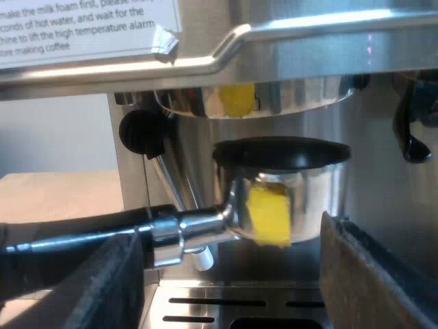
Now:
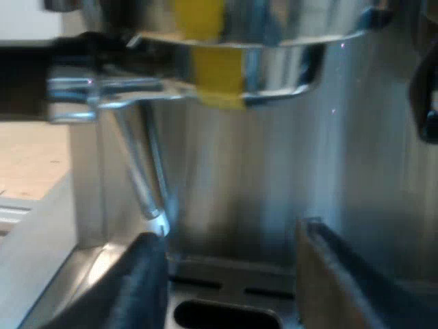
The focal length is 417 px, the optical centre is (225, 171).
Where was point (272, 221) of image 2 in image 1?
[301, 242]
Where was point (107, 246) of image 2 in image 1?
[160, 282]
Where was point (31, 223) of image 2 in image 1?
hidden
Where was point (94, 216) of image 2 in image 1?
hidden
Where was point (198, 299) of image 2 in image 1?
[247, 317]
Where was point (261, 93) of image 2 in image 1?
moved
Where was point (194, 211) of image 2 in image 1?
[234, 241]
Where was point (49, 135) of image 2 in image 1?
[83, 197]
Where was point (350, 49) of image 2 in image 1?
[345, 95]
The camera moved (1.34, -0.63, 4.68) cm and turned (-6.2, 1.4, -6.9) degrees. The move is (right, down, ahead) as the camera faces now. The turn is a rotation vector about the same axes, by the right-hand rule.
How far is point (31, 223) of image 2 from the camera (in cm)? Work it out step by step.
Same point in image 1: hidden, so can't triangulate
Estimated depth ≈ 29.7 cm
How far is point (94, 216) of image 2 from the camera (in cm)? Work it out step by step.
Same point in image 1: hidden, so can't triangulate
Estimated depth ≈ 25.9 cm
